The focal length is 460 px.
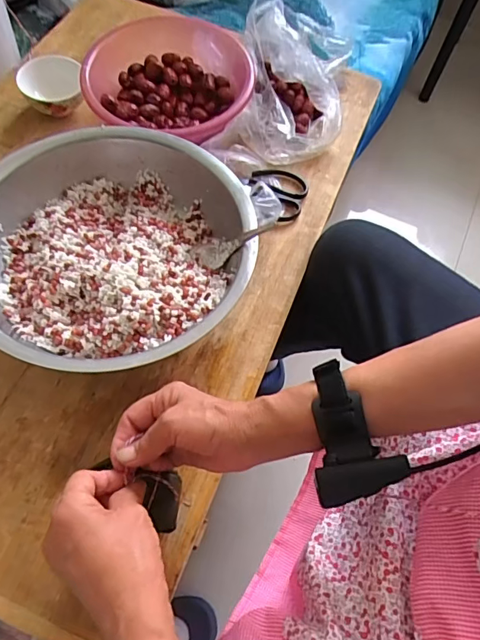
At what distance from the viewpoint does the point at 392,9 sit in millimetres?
932

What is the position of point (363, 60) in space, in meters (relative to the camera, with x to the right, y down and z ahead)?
(0.217, -0.455, 0.832)

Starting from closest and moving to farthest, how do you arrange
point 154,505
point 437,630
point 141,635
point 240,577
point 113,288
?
point 141,635
point 437,630
point 154,505
point 113,288
point 240,577

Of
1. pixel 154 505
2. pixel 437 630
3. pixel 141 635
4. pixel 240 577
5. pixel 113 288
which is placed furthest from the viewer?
pixel 240 577

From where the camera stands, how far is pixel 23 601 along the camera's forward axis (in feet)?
1.316

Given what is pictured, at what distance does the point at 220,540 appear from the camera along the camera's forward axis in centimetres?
96.0

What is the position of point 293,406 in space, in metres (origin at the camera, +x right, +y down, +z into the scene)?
(0.040, 0.066, 0.349)

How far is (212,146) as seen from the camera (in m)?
0.637

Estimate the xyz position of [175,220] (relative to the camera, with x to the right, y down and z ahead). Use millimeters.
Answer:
(-84, -129, 601)

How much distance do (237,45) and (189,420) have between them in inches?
21.56

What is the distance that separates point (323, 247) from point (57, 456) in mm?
371

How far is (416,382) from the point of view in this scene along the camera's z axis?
12.69 inches

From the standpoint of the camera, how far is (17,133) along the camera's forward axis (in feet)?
2.275

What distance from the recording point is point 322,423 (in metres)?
0.336

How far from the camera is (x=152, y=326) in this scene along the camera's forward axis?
462 mm

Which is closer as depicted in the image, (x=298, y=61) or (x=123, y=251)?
(x=123, y=251)

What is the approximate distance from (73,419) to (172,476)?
12.8 centimetres

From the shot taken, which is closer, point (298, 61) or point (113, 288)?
point (113, 288)

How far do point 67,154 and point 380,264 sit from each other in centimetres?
39.5

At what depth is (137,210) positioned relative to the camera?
0.586 m

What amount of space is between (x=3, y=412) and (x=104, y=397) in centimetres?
10.6

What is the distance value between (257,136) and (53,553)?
57.1 centimetres

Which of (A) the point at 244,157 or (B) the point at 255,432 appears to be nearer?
(B) the point at 255,432
